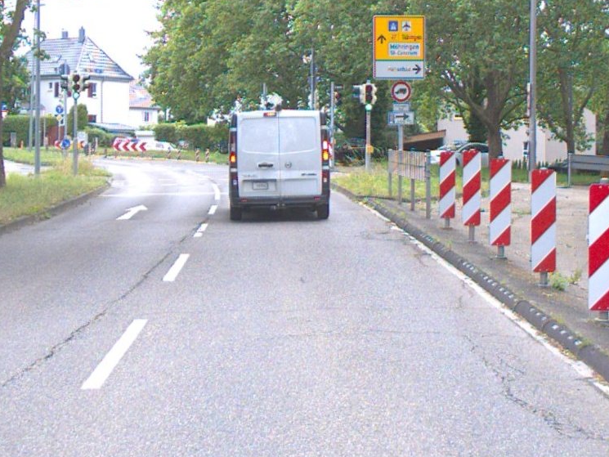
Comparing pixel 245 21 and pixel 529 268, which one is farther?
pixel 245 21

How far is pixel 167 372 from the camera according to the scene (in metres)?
8.88

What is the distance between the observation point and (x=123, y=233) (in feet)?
71.2

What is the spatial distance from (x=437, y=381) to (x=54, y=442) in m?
2.61

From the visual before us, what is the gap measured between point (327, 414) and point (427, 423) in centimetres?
58

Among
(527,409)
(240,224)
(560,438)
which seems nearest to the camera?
(560,438)

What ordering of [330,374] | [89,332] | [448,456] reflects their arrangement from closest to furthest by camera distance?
[448,456] → [330,374] → [89,332]

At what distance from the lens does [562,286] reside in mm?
13543

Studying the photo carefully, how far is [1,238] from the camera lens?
2116 cm

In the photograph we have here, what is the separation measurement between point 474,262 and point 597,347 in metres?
5.80

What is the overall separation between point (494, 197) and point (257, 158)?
835 centimetres

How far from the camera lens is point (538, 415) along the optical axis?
7.56 meters

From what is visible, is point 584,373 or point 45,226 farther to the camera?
point 45,226

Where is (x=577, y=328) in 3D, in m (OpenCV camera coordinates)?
(2.13, 0.74, 10.36)

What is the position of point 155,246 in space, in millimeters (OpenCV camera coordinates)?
(-2137, 243, 19071)

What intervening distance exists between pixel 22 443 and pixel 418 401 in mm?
2350

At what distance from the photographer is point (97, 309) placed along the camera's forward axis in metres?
12.2

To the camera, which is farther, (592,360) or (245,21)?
(245,21)

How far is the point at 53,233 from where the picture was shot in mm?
22269

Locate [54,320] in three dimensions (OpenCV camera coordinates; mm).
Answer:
(-2146, 749, 11405)

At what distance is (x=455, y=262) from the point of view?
624 inches

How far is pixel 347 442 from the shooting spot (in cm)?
682

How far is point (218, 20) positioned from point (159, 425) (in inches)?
2873
